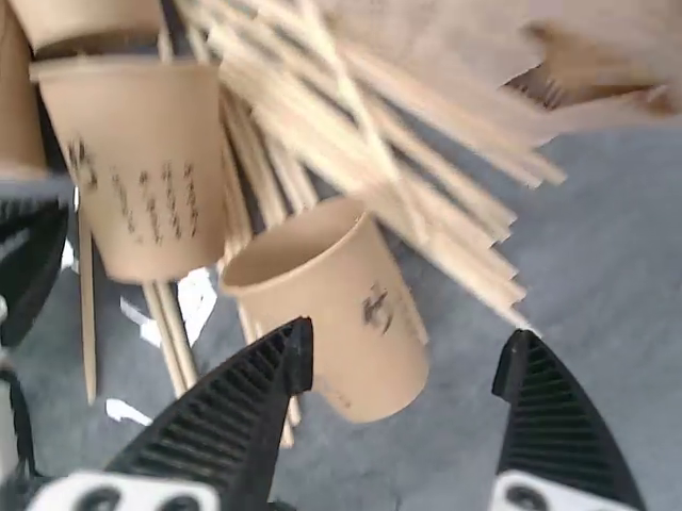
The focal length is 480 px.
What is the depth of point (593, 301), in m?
0.27
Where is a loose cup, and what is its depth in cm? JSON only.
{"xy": [329, 309], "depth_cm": 18.3}
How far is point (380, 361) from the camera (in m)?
0.20
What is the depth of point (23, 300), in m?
0.21
